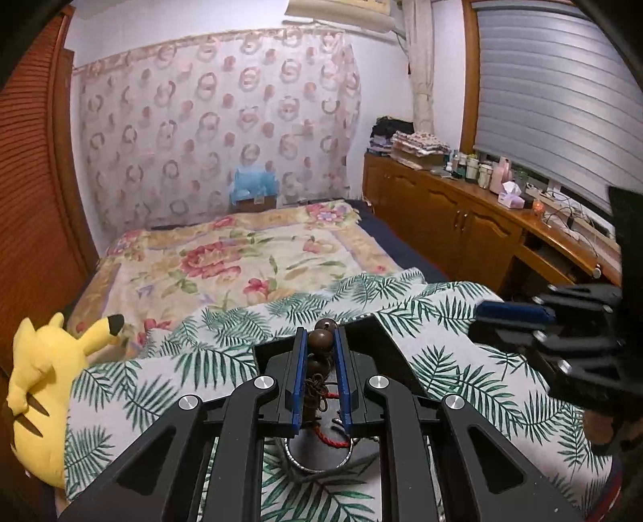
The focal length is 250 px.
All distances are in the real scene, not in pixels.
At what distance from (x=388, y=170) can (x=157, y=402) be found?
6.540 feet

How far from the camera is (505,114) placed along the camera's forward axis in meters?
1.063

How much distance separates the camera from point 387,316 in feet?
1.072

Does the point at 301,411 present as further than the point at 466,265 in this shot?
No

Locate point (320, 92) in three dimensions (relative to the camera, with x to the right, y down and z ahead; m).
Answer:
(-0.007, -1.418, 1.568)

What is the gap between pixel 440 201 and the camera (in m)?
1.368

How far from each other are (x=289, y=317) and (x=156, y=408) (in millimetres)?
499

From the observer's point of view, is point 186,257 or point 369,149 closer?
point 186,257

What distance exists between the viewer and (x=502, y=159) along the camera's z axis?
106.5 cm

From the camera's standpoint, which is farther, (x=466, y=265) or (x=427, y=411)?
(x=466, y=265)

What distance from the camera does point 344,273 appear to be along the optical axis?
35.41 inches

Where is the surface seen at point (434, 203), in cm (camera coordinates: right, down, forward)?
(72.3, -44.5, 142.2)

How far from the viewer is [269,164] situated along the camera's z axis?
5.903 feet

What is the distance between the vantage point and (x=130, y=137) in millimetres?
1206

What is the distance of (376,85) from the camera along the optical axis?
1.644m

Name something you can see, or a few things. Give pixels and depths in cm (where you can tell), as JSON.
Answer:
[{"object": "dark brown wooden bead bracelet", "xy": [320, 341]}, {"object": "wooden cabinet", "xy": [467, 218], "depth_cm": 120.8}, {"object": "yellow plush toy", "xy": [44, 378]}, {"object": "red cord", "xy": [332, 443]}, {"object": "floral blanket", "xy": [241, 257], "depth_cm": 97.0}, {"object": "silver bangle", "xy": [318, 462]}]

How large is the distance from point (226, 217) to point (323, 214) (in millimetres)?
533

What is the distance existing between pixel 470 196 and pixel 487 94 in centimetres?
93.2
